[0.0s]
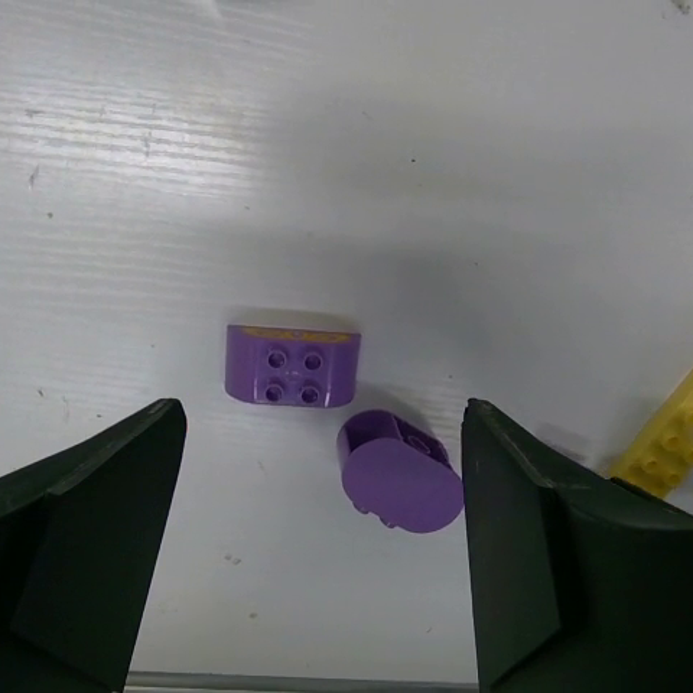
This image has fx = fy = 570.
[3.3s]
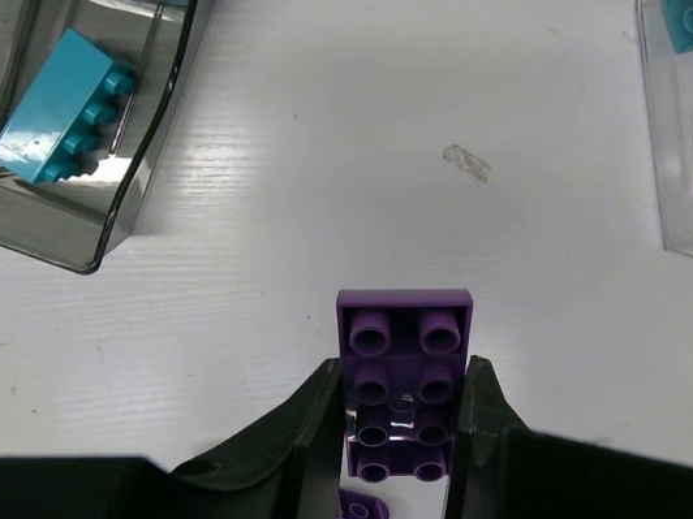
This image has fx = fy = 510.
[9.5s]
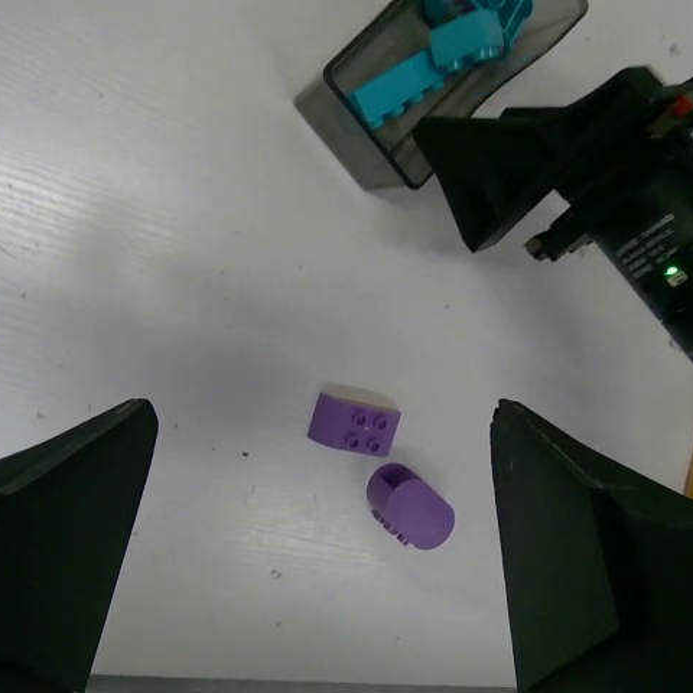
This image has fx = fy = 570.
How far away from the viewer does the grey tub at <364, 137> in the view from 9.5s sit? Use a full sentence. Seen from the camera, the grey tub at <364, 137> in the view from 9.5s lies at a depth of 0.305 meters.
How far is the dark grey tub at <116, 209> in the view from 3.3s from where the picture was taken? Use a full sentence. In camera coordinates, the dark grey tub at <116, 209> in the view from 3.3s has a depth of 0.199 meters.
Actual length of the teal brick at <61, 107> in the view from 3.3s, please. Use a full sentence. The longest visible dimension of the teal brick at <61, 107> in the view from 3.3s is 0.064 meters.
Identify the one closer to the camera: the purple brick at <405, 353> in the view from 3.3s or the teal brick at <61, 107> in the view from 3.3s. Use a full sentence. Of the purple brick at <405, 353> in the view from 3.3s and the teal brick at <61, 107> in the view from 3.3s, nearest the camera position is the purple brick.
